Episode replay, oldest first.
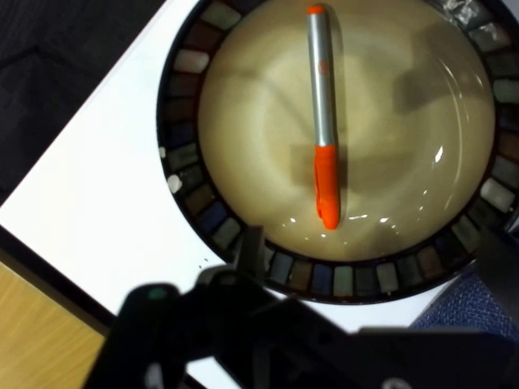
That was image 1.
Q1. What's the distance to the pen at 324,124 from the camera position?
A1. 24 centimeters

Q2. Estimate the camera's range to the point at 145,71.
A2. 27 centimeters

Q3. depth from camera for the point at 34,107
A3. 109 centimeters

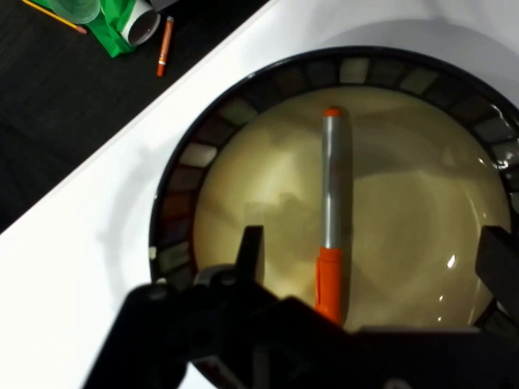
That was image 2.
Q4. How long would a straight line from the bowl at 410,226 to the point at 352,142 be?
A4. 6 centimeters

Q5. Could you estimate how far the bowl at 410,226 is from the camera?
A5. 23 centimeters

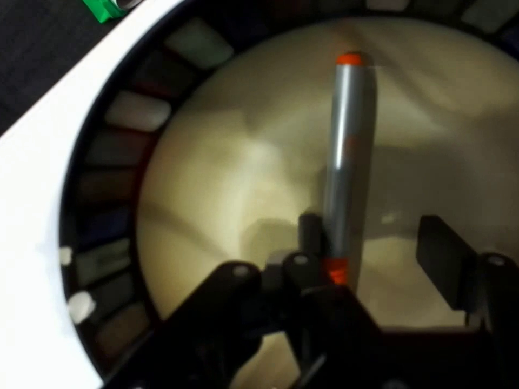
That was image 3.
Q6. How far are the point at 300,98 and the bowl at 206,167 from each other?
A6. 5 centimeters

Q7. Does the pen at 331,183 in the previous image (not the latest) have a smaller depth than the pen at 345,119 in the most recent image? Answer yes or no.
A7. No

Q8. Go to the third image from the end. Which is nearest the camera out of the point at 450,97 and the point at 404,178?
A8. The point at 450,97

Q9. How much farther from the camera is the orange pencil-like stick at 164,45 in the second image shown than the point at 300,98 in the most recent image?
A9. 68 centimeters

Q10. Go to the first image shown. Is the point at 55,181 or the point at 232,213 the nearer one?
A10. The point at 232,213

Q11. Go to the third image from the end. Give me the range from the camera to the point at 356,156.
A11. 25 centimeters

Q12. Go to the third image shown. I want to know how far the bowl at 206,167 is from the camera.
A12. 17 centimeters

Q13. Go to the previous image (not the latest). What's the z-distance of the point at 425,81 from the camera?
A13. 17 centimeters

